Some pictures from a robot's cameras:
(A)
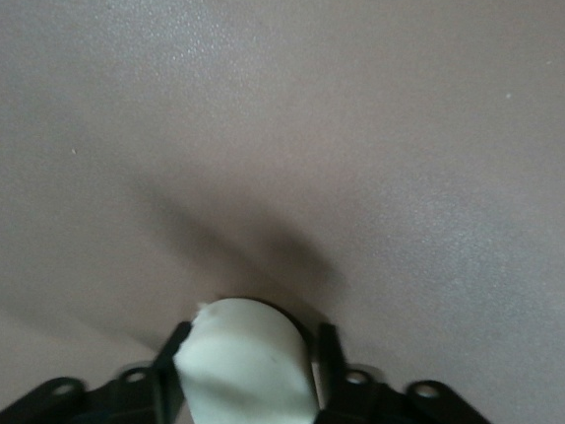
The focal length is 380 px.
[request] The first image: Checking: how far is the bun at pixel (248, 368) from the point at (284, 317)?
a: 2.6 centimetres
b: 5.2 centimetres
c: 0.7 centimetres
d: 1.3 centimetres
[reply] a
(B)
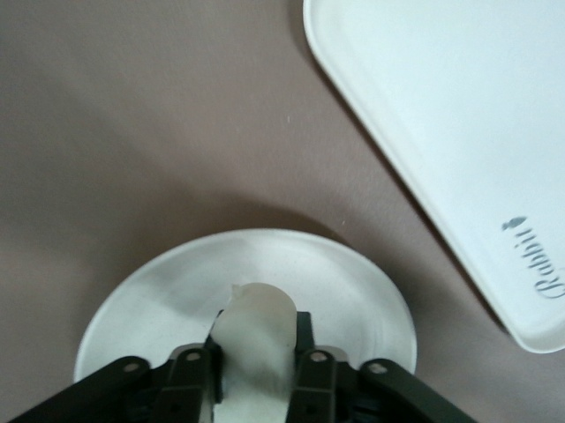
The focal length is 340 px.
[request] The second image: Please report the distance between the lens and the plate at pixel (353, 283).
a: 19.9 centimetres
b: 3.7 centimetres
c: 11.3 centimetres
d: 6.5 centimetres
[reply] a
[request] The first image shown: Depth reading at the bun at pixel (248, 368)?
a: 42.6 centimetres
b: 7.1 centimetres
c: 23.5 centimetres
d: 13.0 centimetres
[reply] d
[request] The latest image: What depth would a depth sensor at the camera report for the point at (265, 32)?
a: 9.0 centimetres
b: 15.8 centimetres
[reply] b
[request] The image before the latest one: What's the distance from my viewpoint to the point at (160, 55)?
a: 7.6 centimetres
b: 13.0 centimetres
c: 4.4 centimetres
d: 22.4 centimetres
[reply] b
